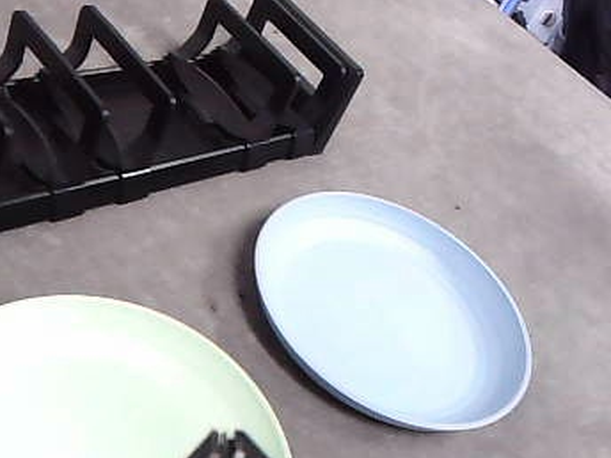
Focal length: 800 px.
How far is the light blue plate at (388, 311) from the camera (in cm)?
52.1
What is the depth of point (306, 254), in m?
0.567
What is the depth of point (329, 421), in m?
0.478
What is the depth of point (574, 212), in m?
0.734
